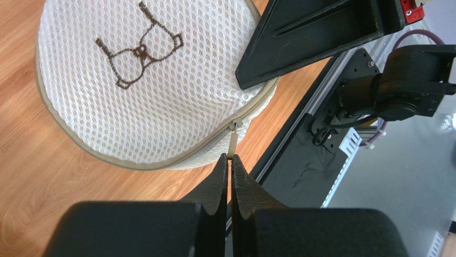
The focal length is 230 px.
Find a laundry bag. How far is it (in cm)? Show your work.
Position in the image: (145, 80)
Edge pixels: (39, 84), (276, 84)
Apparent size = 276 − 39 = 237 px
Physical size ≈ 17.2 cm
Depth = focal length × physical size ÷ apparent size = 230 × 17.2 ÷ 237 = 16.7 cm
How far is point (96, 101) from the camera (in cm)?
17.1
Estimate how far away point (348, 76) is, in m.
0.405
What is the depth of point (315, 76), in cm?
38.5
